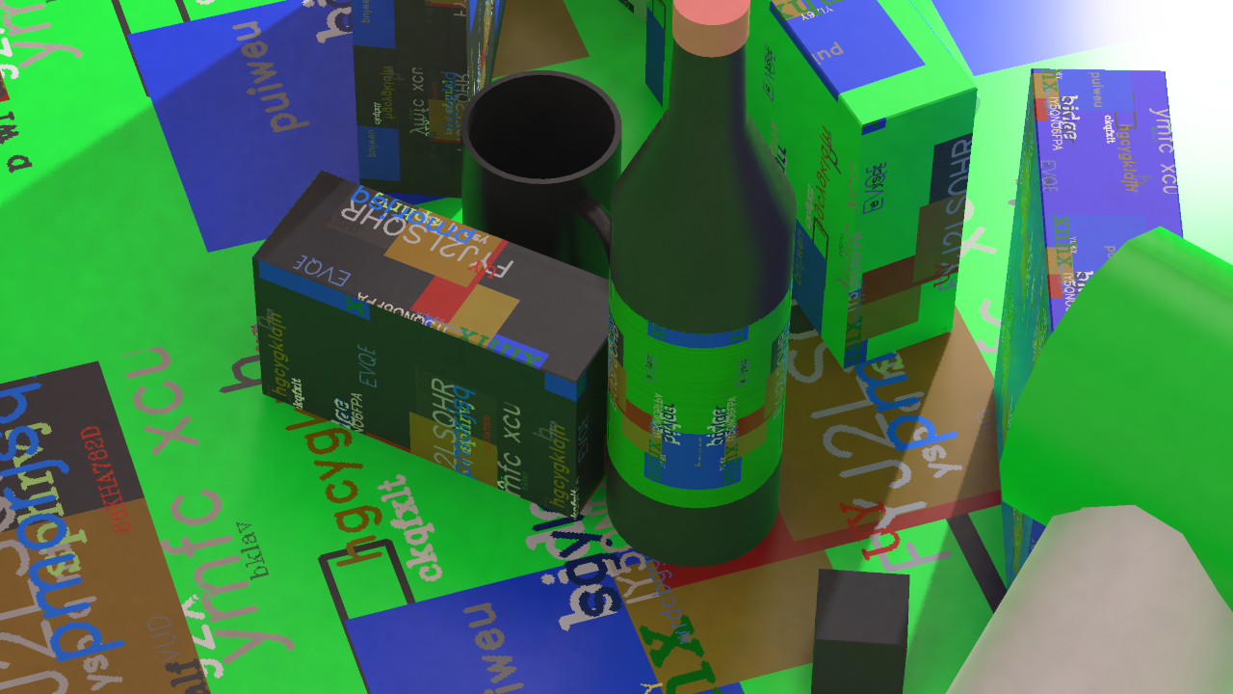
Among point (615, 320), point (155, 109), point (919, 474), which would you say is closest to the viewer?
point (615, 320)

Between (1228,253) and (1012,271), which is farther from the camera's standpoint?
(1228,253)

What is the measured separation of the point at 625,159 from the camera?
77.91 inches

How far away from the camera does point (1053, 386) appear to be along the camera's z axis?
3.676 feet

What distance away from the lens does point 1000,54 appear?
2030mm

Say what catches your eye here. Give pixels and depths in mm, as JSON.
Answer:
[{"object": "bottle", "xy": [699, 310], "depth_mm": 1690}, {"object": "box", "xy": [437, 341], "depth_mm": 1787}]

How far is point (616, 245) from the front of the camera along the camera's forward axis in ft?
5.571

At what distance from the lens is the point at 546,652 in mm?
1779

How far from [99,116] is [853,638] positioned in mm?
490

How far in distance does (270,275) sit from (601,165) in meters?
0.154

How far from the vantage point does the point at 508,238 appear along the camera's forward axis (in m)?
1.855

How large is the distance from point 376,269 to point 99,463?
157 mm

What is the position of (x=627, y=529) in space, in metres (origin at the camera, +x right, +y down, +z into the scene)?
(0.005, 0.079, 1.813)

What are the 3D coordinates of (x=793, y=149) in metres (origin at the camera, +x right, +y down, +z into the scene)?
(0.079, -0.088, 1.859)

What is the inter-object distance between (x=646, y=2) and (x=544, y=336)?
11.92 inches

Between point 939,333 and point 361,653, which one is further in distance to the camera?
point 939,333

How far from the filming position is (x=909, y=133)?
1.793 m

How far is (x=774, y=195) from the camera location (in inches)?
66.10
